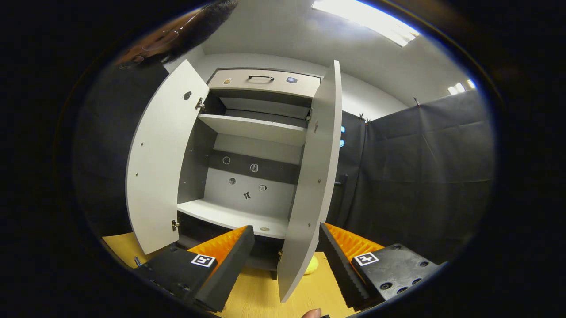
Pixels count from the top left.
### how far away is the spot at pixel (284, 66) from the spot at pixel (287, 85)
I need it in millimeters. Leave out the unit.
1698

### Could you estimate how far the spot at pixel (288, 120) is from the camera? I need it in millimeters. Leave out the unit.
776

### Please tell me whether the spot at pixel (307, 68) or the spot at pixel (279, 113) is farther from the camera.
spot at pixel (307, 68)

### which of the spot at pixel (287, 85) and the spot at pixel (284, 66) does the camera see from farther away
spot at pixel (284, 66)

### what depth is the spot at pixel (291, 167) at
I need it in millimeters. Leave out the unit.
773

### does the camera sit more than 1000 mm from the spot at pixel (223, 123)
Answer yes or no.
no

